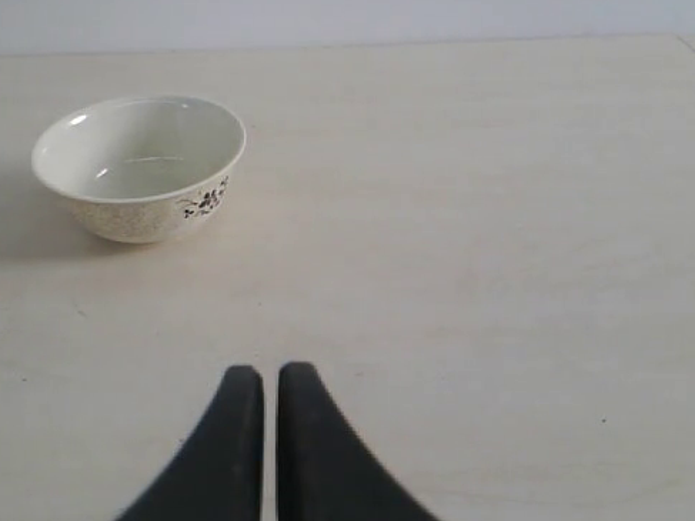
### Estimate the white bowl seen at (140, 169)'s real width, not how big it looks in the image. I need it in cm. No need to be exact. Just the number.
11

